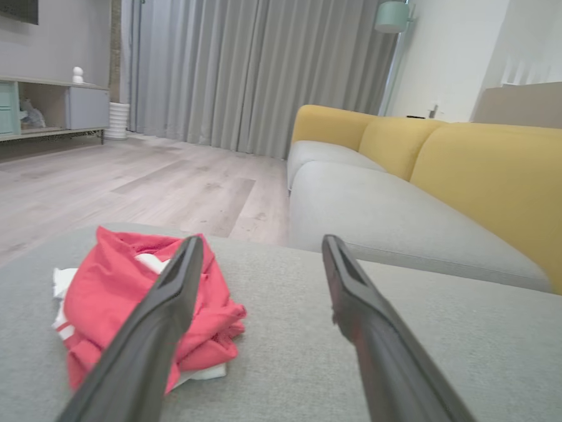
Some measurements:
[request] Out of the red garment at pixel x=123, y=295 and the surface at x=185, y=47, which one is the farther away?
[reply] the surface at x=185, y=47
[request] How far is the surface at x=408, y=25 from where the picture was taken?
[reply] roughly 3.12 metres
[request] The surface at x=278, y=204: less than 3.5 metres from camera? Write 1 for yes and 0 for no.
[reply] 1
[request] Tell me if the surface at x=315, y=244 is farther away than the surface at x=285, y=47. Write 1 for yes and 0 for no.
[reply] 0
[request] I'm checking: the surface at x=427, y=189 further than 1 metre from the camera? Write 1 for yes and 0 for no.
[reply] 1
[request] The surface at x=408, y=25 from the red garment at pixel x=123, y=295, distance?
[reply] roughly 3.72 metres
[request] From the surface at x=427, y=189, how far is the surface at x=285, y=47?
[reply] roughly 2.64 metres
